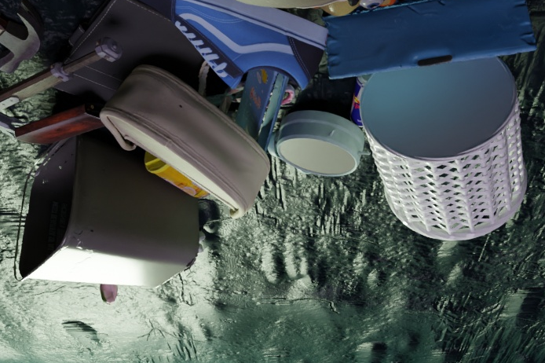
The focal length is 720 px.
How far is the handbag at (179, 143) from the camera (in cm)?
94.9
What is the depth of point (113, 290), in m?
1.228
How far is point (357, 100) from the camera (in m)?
0.959
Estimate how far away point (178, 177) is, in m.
1.044
